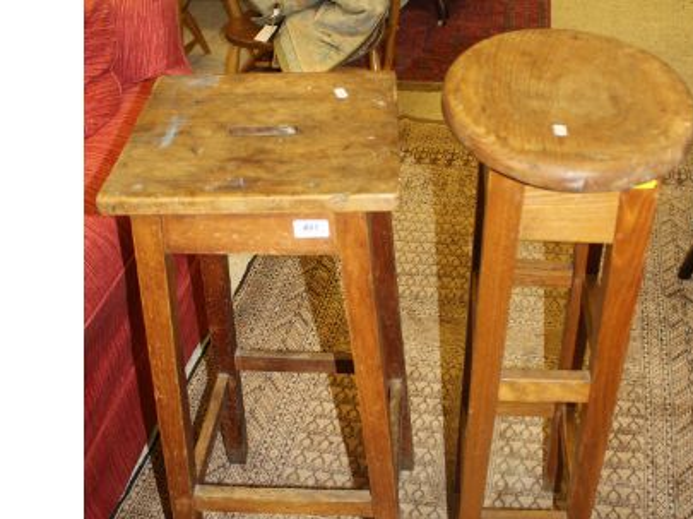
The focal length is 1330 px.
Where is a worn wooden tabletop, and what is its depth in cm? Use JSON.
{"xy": [262, 146], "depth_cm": 172.1}
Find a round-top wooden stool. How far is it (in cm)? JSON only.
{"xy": [556, 189], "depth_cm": 151.9}
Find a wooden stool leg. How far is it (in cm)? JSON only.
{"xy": [485, 370], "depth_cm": 175.5}
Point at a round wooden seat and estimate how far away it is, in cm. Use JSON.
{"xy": [568, 110], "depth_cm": 158.3}
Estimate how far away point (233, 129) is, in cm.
175.5
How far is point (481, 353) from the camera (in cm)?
173.7
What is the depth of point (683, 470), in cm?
237.1
